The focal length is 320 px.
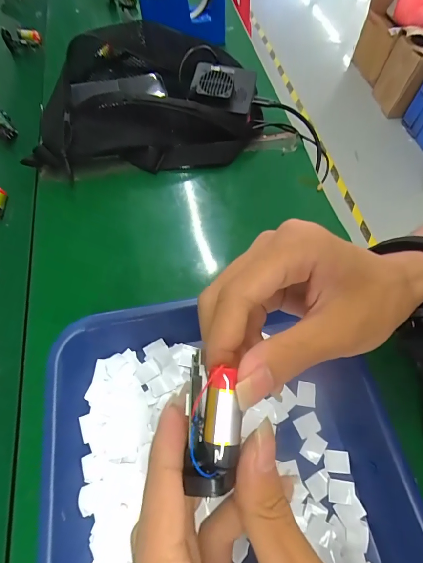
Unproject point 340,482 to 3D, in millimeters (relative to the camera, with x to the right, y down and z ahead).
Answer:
(98, 152, 239)

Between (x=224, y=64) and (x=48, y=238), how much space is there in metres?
0.320

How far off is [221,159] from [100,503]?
1.202 feet

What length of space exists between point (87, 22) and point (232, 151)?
2.136 feet

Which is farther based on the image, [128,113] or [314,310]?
[128,113]

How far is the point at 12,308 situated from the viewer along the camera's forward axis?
1.470ft

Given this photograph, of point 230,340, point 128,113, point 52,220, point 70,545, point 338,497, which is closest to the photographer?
point 230,340

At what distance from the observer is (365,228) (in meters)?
1.291

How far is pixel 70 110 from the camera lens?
0.367 m

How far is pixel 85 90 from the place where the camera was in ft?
1.290

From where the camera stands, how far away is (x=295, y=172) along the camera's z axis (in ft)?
1.282

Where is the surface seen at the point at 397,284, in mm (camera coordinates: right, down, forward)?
(94, 1, 159)

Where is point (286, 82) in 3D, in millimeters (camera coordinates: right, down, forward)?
(423, -1116, 1769)

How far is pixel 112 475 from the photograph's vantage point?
0.779 feet

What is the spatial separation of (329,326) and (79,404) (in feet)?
0.694

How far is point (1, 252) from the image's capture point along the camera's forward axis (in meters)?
0.436

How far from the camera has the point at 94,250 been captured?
0.449 meters

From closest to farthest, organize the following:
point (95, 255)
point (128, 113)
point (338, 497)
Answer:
point (338, 497) → point (128, 113) → point (95, 255)

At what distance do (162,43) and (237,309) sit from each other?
1.368 feet

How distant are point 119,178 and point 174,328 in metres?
0.230

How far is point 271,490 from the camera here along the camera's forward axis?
0.116 m

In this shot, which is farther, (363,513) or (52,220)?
(52,220)
